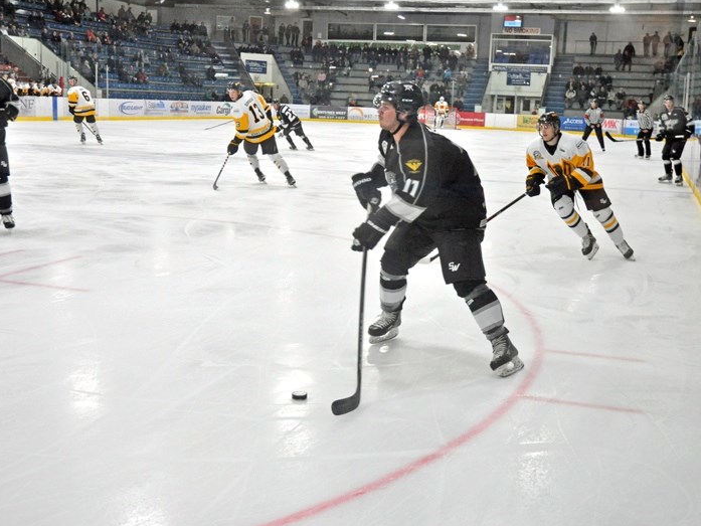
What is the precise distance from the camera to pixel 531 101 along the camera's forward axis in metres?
23.0

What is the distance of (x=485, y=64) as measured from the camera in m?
21.8

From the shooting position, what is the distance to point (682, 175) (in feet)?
36.5

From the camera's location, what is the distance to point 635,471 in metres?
2.15

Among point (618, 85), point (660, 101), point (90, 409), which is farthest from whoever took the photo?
point (618, 85)

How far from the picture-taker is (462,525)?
6.01 ft

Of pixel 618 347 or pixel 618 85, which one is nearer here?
pixel 618 347

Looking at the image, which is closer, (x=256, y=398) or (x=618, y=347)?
(x=256, y=398)

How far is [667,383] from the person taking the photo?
114 inches

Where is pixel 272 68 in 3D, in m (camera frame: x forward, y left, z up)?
(19.59, 1.95, 4.82)

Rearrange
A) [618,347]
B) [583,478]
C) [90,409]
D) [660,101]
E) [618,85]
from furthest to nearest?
[618,85]
[660,101]
[618,347]
[90,409]
[583,478]

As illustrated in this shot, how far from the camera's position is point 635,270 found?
16.5 feet

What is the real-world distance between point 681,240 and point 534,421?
4.16 m

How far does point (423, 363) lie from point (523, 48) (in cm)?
2303

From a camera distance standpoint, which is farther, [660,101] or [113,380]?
[660,101]

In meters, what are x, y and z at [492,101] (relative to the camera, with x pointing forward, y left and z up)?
(23.61, -4.26, 4.87)

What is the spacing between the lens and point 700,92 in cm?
923

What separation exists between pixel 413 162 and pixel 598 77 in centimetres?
2278

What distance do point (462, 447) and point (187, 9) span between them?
14.9 ft

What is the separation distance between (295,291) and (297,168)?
639 centimetres

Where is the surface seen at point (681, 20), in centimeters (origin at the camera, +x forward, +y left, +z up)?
(1530, -647, 474)

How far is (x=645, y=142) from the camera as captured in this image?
46.5 ft

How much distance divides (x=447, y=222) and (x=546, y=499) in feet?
4.04
